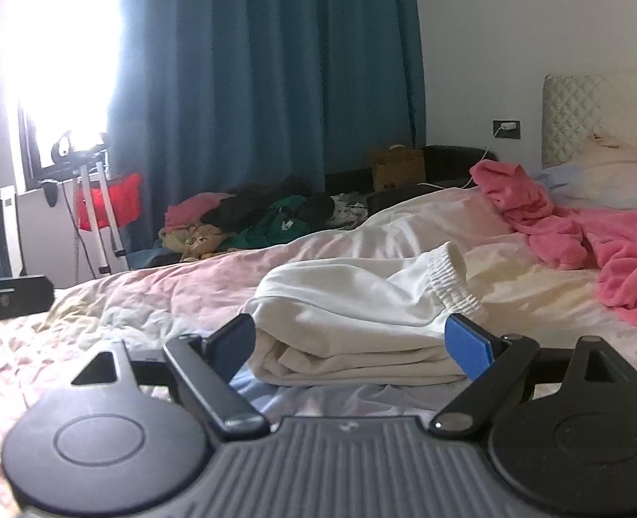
- Which one is closer up, point (x=81, y=320) or point (x=591, y=470)? Use a full sentence.
- In this photo, of point (x=81, y=320) and point (x=591, y=470), the one closer to the camera is point (x=591, y=470).
- Which one is closer up, point (x=483, y=62) or point (x=275, y=75)? Use a full sentence.
- In this photo, of point (x=483, y=62) and point (x=275, y=75), the one closer to the camera is point (x=483, y=62).
- Which one is closer up, point (x=593, y=29) or point (x=213, y=149)? Use a full sentence.
- In this photo, of point (x=593, y=29) and point (x=213, y=149), the one closer to the camera is point (x=593, y=29).
- Along the viewing direction, how far away is point (x=617, y=17) (inches)? Use a full sentence.
- In this image, the depth of point (x=617, y=17) is roughly 26.0 in.
